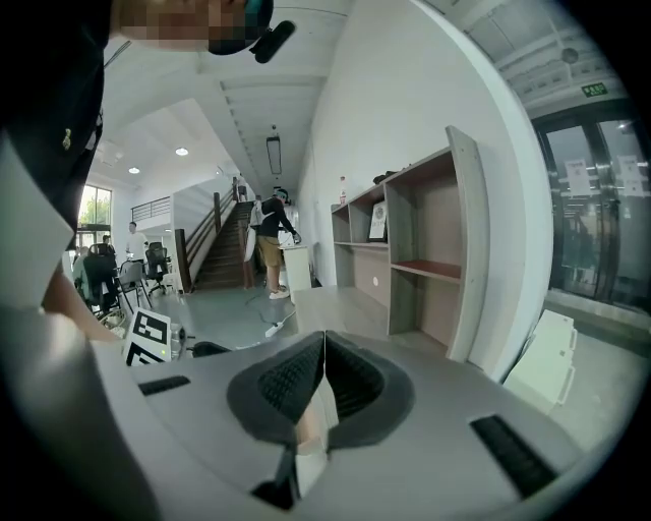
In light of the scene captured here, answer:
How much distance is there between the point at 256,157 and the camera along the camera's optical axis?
262.0cm

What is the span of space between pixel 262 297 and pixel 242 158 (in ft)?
8.56

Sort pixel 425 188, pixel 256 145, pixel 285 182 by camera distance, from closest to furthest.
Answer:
pixel 425 188 < pixel 256 145 < pixel 285 182

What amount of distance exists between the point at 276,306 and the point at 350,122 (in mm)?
2045

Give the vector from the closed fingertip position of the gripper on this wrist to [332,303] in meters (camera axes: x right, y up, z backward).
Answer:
(0.048, -0.204, -0.755)

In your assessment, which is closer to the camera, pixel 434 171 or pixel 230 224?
pixel 434 171

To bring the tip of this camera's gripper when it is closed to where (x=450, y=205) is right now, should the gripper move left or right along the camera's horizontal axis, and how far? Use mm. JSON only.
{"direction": "right", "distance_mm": 368}

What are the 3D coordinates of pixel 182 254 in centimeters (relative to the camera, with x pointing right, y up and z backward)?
(-304.7, 9.1, -259.0)

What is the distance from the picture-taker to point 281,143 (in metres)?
2.30

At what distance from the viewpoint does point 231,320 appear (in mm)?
1603

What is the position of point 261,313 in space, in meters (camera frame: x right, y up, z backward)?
(-0.765, -0.665, -1.729)

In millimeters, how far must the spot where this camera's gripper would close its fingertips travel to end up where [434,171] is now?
473

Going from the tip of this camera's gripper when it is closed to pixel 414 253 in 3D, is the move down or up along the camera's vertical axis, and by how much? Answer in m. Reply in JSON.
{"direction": "up", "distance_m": 0.072}

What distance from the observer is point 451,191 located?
34.4 cm

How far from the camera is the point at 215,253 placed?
347.8cm

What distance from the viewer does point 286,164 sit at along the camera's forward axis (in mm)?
3058

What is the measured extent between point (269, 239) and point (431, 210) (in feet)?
5.89

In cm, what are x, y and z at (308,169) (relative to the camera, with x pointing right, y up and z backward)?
(-25.8, 142.8, -223.2)

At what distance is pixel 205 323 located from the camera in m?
1.52

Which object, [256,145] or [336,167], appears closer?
[336,167]

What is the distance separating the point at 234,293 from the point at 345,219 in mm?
2488

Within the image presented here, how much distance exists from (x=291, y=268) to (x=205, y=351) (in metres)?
1.65

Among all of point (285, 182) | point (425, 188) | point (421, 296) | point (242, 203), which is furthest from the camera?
point (242, 203)

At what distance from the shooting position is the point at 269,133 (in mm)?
1985

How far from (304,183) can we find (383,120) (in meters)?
2.40

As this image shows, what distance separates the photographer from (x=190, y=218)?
3.07 m

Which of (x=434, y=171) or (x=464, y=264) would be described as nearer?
(x=464, y=264)
